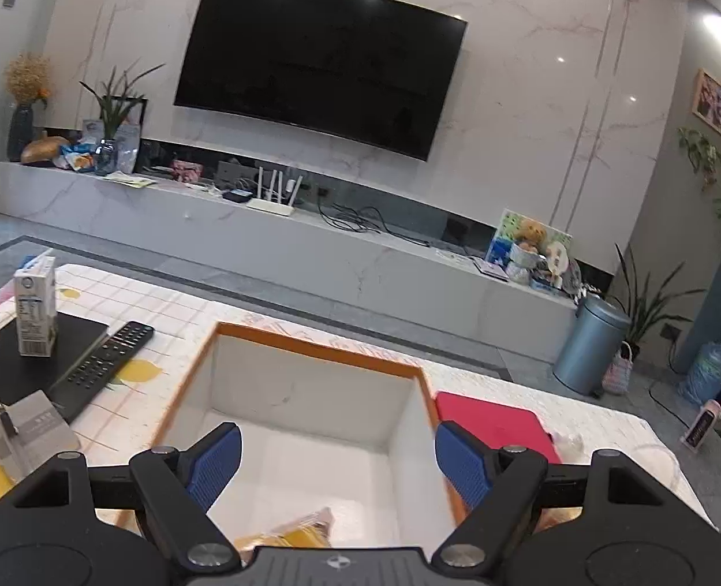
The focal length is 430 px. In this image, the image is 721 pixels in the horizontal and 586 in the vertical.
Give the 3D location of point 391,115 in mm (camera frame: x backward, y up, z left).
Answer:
(-1759, 770, -138)

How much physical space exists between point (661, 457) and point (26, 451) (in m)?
0.67

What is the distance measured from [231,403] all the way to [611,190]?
215.3 cm

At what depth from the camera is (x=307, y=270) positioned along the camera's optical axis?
1.86m

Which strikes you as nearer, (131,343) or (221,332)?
(221,332)

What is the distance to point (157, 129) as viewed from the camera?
1.89 m

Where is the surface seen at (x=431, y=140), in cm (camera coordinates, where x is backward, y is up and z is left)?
(-178.9, 67.0, -31.3)

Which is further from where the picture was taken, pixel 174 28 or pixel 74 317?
pixel 174 28

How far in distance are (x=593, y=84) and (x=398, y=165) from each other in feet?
3.59

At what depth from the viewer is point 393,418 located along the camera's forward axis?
1.472 feet

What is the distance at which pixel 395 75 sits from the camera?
169.4 centimetres

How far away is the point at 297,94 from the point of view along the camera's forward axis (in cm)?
173.5

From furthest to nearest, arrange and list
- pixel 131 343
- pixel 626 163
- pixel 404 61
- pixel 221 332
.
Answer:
pixel 626 163 → pixel 404 61 → pixel 131 343 → pixel 221 332

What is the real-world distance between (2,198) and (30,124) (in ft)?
1.45

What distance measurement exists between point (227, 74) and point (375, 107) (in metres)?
0.68

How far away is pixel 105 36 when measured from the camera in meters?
1.68

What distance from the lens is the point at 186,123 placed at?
187.9 centimetres

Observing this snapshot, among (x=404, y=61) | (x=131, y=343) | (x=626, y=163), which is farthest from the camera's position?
(x=626, y=163)

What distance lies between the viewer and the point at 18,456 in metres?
0.27

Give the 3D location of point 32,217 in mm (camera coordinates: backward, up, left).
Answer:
(-1785, 445, 1735)

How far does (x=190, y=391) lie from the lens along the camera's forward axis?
0.32m

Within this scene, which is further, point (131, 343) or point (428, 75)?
point (428, 75)

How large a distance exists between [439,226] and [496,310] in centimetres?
48.9
